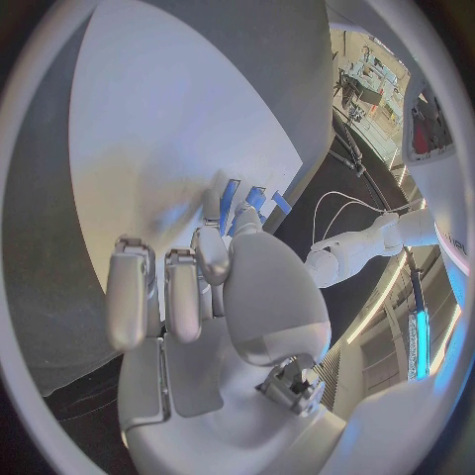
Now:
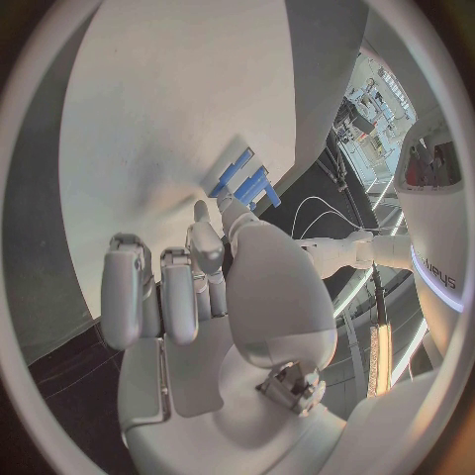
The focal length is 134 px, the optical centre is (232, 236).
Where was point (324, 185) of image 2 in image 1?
[341, 175]
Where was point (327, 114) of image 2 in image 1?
[320, 107]
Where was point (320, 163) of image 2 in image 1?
[333, 153]
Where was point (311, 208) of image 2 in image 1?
[329, 204]
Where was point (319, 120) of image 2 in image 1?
[313, 116]
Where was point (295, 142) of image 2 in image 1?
[293, 148]
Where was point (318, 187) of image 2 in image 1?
[335, 179]
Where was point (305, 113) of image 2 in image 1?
[292, 119]
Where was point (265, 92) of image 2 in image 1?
[236, 127]
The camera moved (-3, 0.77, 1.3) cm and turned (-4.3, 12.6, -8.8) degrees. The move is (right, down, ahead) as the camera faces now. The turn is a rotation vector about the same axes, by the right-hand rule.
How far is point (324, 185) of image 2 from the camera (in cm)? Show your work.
Same point in image 1: (341, 175)
Lens distortion: too large to triangulate
Depth by eye ≈ 62.9 cm
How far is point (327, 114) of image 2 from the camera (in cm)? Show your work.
Same point in image 1: (320, 107)
Lens distortion: too large to triangulate
Depth by eye ≈ 17.5 cm
